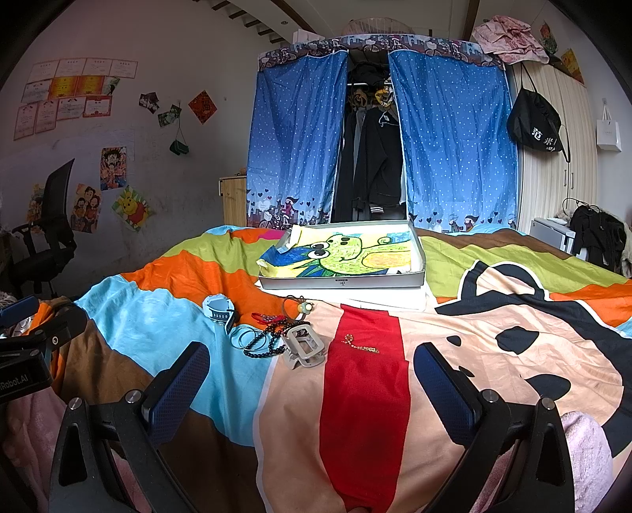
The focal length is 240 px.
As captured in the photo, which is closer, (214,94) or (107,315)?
(107,315)

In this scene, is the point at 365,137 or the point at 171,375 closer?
the point at 171,375

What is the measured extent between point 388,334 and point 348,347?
8.2 cm

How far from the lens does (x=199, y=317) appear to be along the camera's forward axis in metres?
0.410

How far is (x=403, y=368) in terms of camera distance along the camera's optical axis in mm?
297

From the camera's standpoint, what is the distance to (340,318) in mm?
442

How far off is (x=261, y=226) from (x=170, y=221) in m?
1.189

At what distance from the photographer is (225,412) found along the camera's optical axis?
0.763 ft

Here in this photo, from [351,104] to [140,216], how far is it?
1903mm

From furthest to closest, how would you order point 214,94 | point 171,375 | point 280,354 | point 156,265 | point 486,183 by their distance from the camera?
point 214,94, point 486,183, point 156,265, point 280,354, point 171,375

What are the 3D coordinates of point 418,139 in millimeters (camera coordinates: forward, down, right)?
(1020, -695, 543)

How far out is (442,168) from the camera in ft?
3.403

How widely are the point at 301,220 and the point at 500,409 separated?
141.8 centimetres

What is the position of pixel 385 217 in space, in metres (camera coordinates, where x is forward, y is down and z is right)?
(1.393, -0.346, 0.443)

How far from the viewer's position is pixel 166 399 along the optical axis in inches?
2.51

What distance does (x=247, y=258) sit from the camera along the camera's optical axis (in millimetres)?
676

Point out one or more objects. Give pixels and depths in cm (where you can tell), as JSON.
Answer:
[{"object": "black bead bracelet", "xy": [263, 344]}, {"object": "pale blue watch", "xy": [218, 309], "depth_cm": 43.1}, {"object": "shallow grey box", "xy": [344, 282], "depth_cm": 46.4}, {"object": "gold chain", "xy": [370, 350]}, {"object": "red cord bracelet", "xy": [266, 317]}]

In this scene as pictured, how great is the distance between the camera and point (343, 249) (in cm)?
60.1
